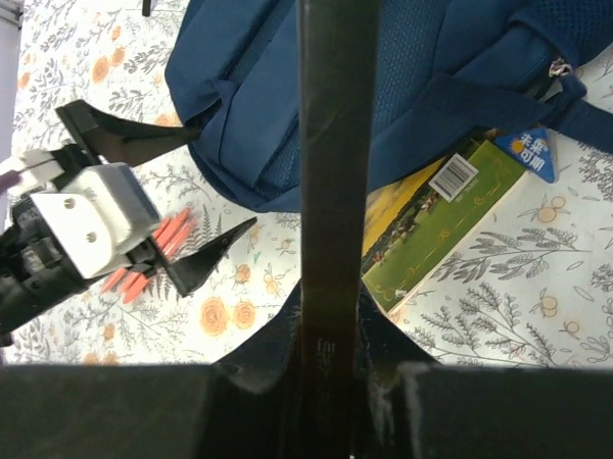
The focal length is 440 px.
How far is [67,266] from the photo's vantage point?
289 millimetres

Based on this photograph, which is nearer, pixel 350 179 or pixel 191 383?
pixel 191 383

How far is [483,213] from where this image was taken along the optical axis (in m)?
0.310

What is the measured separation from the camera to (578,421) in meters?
0.030

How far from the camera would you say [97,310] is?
566mm

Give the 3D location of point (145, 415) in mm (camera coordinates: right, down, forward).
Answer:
(-12, 14, 33)

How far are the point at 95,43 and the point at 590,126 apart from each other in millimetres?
650

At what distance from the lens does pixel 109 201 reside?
0.223m

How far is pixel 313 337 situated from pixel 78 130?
0.258m

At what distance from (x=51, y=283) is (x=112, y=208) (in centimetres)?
10.4

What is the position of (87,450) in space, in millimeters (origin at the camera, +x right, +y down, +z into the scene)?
(-15, 15, 31)

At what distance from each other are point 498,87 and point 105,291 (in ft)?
1.627

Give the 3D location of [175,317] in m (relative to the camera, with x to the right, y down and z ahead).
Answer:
(-0.141, 0.095, 0.485)

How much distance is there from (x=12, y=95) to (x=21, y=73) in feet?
0.371

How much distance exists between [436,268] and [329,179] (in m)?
0.288

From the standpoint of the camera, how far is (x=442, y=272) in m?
0.328

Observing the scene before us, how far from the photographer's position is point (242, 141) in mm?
358

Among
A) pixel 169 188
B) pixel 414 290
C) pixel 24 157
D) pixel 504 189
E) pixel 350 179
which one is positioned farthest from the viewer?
pixel 169 188

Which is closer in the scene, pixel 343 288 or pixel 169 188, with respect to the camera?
pixel 343 288

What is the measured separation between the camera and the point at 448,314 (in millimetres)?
323

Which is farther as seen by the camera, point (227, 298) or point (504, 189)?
point (227, 298)

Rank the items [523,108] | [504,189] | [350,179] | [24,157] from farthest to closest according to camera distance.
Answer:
[504,189] → [523,108] → [24,157] → [350,179]

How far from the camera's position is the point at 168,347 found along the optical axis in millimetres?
485
